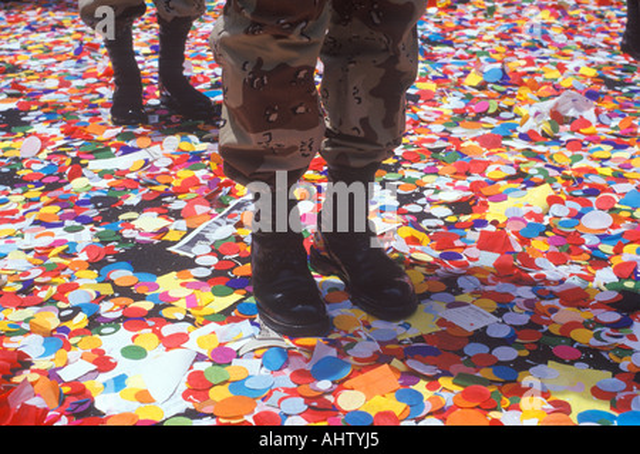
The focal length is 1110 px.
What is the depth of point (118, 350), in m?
1.741
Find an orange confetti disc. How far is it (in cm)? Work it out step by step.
Pixel: (467, 417)
Opposite edges: (447, 417), (488, 420)
Size in the image = √((488 - 447)² + (420 - 417)²) = 41 px
Real size ≈ 6.0 cm
Distance from the camera = focal length · real size / size in the image = 1110 · 6.0 / 41 = 162.4 cm
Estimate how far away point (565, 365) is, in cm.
171.2
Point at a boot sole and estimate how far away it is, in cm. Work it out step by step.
Pixel: (356, 298)
Opposite edges: (309, 256), (403, 319)
Size in the image = √((403 - 309)² + (319 - 256)²) = 113 px
Real size ≈ 19.8 cm
Distance from the camera = focal length · real size / size in the image = 1110 · 19.8 / 113 = 194.5 cm
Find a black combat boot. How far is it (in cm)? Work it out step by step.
Pixel: (359, 249)
Opposite edges: (329, 170), (390, 320)
Size in the image = √((390 - 329)² + (320 - 170)²) = 162 px
Real size ≈ 27.3 cm
Distance from the camera = focal length · real size / size in the image = 1110 · 27.3 / 162 = 187.1 cm
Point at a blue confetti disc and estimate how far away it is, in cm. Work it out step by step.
Pixel: (330, 369)
Opposite edges: (312, 370), (350, 367)
Size in the image = √((350 - 312)² + (370 - 367)²) = 38 px
Real size ≈ 5.9 cm
Distance from the camera = focal length · real size / size in the image = 1110 · 5.9 / 38 = 172.3 cm
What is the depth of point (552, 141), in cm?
248.8
